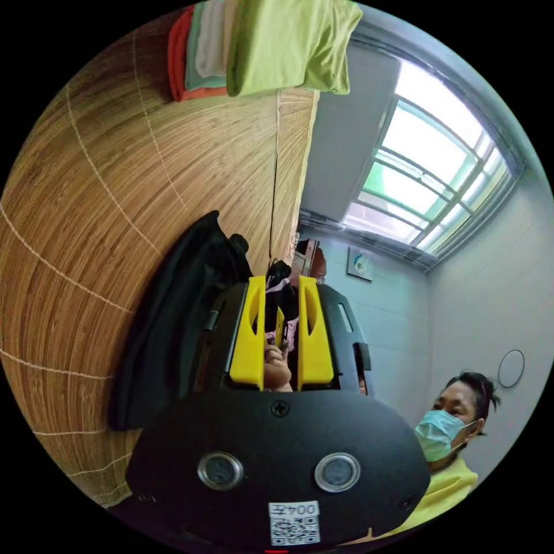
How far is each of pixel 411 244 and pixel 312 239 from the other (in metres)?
1.879

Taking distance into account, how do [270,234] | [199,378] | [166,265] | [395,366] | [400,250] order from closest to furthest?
[199,378] < [166,265] < [270,234] < [395,366] < [400,250]

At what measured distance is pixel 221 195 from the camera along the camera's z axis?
21.2cm

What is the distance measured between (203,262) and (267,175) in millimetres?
295

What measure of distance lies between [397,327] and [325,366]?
2.763m

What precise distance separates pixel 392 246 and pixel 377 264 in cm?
42.0

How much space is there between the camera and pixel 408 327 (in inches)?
81.61

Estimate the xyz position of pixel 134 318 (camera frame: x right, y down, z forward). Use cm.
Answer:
(-14.0, 3.4, 11.8)

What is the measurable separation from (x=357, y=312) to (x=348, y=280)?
0.497 m

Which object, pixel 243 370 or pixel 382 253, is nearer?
pixel 243 370

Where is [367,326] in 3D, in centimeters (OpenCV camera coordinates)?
(123.8, 61.9, 206.8)

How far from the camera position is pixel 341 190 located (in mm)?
1872

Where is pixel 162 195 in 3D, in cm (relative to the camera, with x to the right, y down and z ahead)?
(-10.7, -8.0, 11.3)

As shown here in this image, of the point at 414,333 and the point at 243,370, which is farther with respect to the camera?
the point at 414,333

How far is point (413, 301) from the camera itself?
7.347ft

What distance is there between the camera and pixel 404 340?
1.993 metres

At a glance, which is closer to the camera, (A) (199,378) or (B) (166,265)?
(A) (199,378)

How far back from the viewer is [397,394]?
66.22 inches

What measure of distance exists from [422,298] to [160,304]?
3.467m

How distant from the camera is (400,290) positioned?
2303 millimetres

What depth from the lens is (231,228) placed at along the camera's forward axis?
11.09 inches

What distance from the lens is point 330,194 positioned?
197.3 cm

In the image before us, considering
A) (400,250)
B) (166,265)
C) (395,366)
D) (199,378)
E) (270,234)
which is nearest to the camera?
(199,378)
